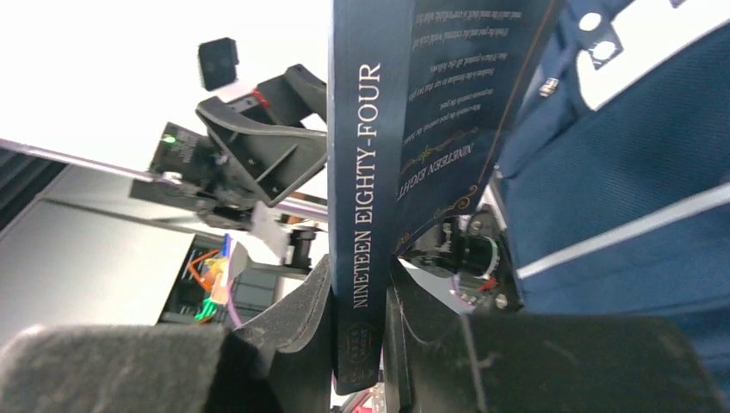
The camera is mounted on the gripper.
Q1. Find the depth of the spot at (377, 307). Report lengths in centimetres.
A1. Roughly 11.0 cm.

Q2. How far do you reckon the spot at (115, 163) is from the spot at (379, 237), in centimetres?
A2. That's roughly 87.5 cm.

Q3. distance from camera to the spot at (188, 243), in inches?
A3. It's roughly 112.7 in from the lens.

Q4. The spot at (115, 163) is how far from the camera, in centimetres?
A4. 78.4 cm, roughly.

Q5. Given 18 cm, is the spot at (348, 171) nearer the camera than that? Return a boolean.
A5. true

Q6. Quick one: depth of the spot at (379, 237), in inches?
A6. I'd estimate 3.9 in.

